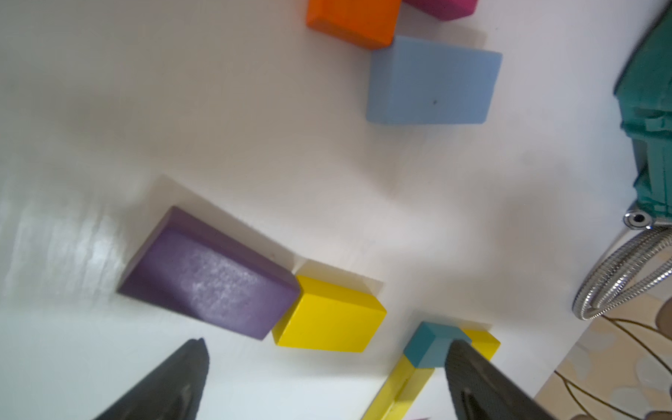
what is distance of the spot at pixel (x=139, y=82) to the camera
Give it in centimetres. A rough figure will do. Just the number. 7
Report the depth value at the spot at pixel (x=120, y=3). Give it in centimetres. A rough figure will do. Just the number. 6
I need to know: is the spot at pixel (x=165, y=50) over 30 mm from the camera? Yes.
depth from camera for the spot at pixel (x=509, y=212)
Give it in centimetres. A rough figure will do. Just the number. 19
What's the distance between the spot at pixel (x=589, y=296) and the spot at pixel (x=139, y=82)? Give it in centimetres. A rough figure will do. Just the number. 49
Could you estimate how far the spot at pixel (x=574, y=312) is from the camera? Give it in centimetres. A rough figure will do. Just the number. 36
